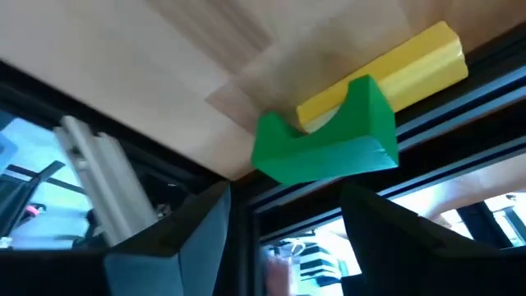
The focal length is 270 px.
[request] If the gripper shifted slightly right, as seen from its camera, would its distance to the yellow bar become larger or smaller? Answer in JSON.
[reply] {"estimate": "smaller"}
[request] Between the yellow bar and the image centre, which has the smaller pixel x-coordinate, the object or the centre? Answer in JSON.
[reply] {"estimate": "the centre"}
